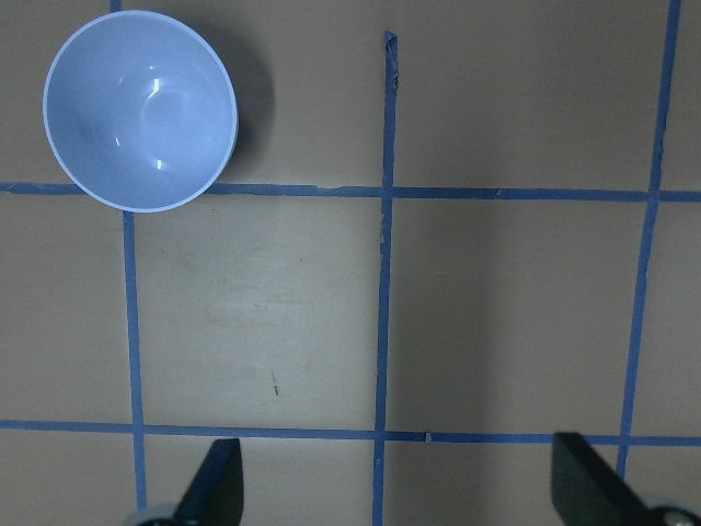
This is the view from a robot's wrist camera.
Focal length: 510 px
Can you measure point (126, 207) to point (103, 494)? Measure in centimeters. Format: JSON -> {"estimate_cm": 31.7}
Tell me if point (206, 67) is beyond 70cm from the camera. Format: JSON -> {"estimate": false}
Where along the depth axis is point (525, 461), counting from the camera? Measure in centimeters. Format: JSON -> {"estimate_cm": 50.7}
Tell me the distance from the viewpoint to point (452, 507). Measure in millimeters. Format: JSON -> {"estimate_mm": 517}
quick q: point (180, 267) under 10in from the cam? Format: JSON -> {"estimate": false}
